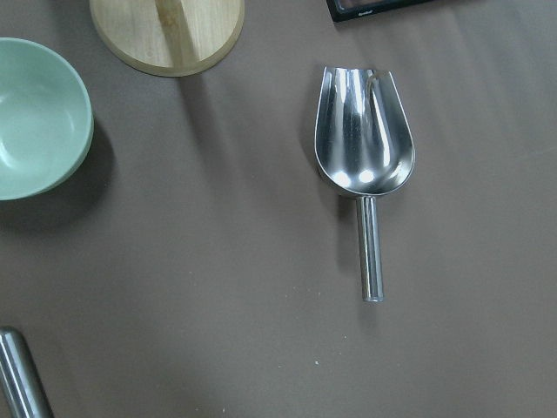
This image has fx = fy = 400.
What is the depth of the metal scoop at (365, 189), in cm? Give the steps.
True size ~ 23.0 cm
Opposite edges: (365, 70), (365, 300)
Size in the image = 300 - 70 = 230 px
Distance from the camera = focal length * true size / size in the image = 400 * 23.0 / 230 = 40.0 cm
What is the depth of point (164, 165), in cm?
39.0
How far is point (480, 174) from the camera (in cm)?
43.3
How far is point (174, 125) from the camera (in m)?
0.40
